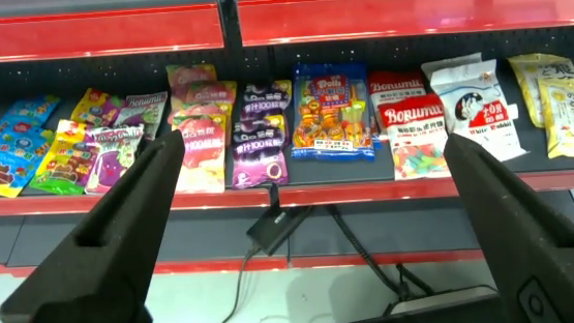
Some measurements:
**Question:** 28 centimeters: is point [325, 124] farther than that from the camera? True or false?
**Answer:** true

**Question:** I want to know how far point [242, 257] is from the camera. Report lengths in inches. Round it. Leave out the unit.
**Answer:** 38

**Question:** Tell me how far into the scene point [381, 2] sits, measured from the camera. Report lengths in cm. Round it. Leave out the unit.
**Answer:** 31

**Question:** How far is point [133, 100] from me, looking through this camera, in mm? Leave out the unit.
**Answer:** 817

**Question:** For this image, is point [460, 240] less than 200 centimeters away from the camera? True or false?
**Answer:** true

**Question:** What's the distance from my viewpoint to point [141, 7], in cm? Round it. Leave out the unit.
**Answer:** 32

